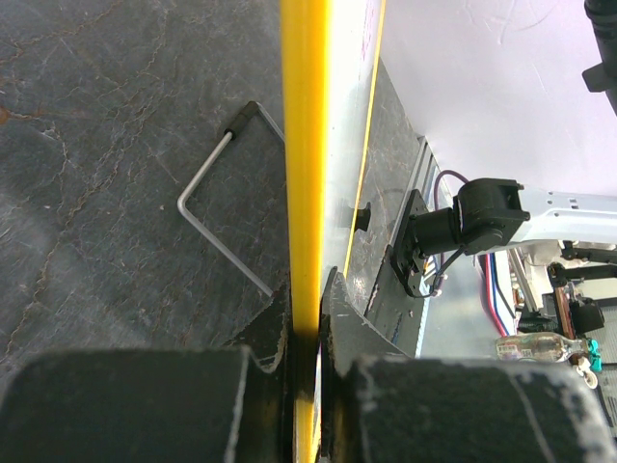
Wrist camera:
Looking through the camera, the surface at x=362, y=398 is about 3.3 cm away.
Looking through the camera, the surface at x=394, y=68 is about 71.2 cm away.
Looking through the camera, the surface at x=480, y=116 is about 72.8 cm away.
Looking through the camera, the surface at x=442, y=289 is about 63.4 cm away.
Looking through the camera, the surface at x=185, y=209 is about 24.7 cm away.
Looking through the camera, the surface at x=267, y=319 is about 9.8 cm away.
